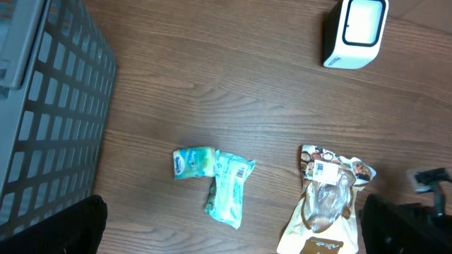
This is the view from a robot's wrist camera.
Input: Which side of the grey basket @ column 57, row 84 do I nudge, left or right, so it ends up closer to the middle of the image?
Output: left
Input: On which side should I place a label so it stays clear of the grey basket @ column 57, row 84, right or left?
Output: right
